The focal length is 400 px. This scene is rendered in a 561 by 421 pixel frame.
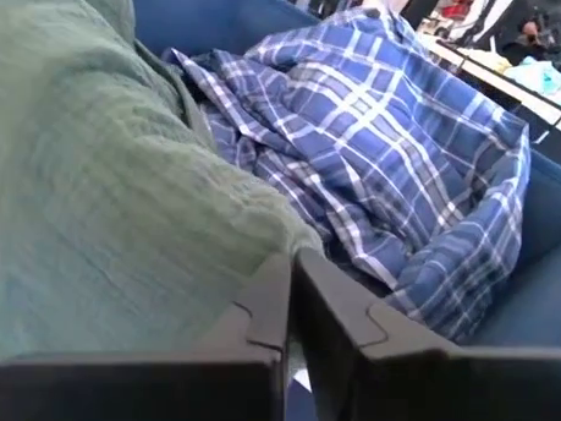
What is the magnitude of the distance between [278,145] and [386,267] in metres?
0.113

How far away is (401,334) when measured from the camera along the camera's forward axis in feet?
0.211

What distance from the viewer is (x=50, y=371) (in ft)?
0.107

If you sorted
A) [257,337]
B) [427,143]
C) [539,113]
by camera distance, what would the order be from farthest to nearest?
[539,113] > [427,143] > [257,337]

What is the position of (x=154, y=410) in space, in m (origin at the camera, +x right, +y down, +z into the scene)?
(-0.011, 0.018, 0.035)

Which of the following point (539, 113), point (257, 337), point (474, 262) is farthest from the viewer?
point (539, 113)

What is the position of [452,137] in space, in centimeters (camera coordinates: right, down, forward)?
(13.2, -5.6, 31.4)

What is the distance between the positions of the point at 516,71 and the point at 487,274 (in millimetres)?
2500

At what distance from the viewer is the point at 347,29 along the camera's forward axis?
1.080 ft

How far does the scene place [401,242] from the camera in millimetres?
258

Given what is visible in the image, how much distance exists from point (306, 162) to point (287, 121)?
0.113 feet

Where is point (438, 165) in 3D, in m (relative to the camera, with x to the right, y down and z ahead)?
(0.115, -0.033, 0.298)

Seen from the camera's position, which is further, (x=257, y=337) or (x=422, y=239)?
(x=422, y=239)

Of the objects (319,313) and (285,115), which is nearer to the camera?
(319,313)

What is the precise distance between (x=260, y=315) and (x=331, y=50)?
304 millimetres

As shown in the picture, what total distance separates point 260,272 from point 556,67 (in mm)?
2706

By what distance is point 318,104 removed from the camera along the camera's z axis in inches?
11.36

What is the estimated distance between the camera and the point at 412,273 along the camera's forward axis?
0.233 m

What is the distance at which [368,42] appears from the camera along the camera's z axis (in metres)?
0.320

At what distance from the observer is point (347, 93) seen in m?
0.299

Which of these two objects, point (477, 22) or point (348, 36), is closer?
point (348, 36)

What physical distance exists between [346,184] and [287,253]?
0.545 ft

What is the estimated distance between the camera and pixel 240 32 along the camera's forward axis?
0.410 meters
